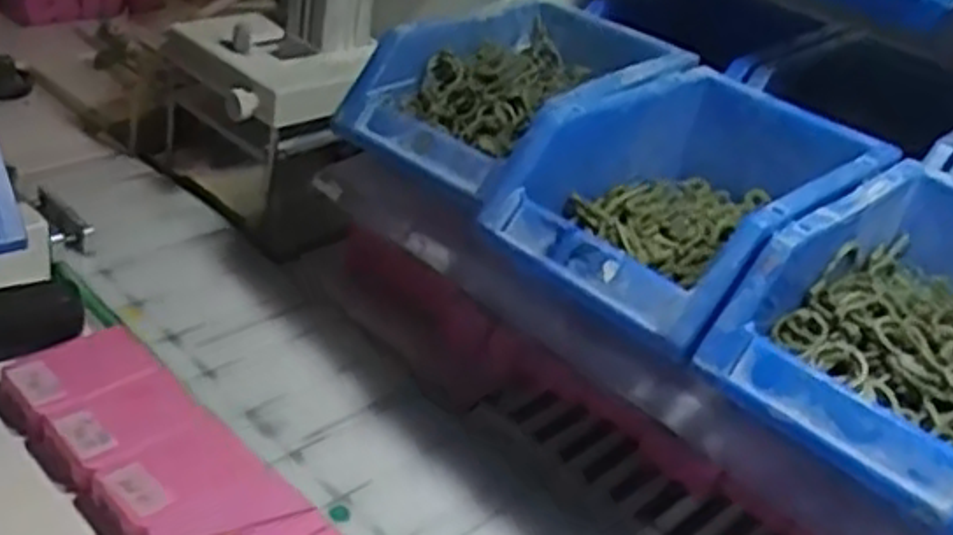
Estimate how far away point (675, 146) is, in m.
0.468
